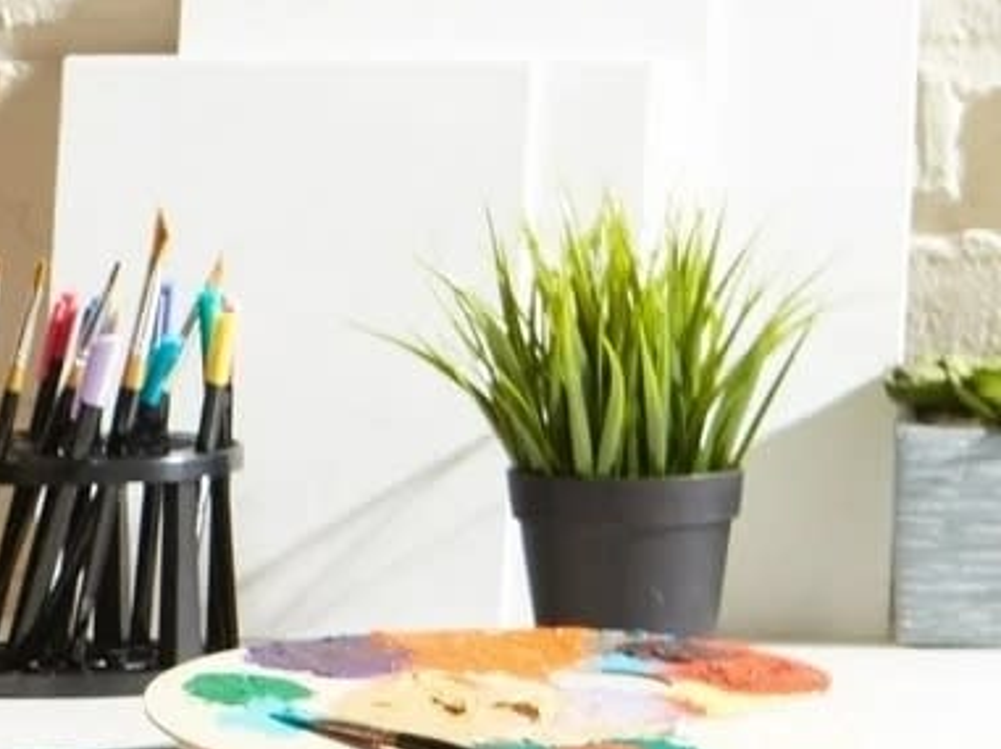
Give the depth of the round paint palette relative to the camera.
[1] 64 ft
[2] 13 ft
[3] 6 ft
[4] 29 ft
[3] 6 ft

